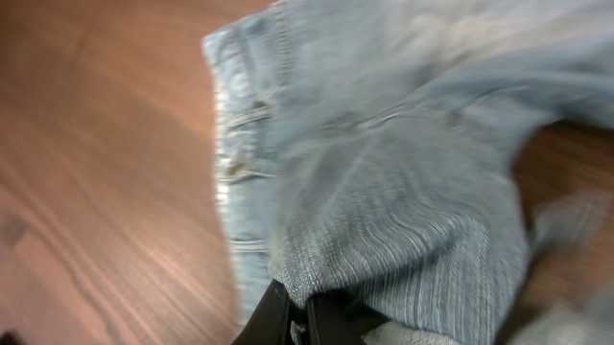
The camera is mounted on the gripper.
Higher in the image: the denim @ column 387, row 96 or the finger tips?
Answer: the denim @ column 387, row 96
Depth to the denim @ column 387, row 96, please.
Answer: around 10.4 in
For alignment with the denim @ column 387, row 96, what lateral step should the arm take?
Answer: 2.7 in to the right
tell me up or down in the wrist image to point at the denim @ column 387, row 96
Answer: up
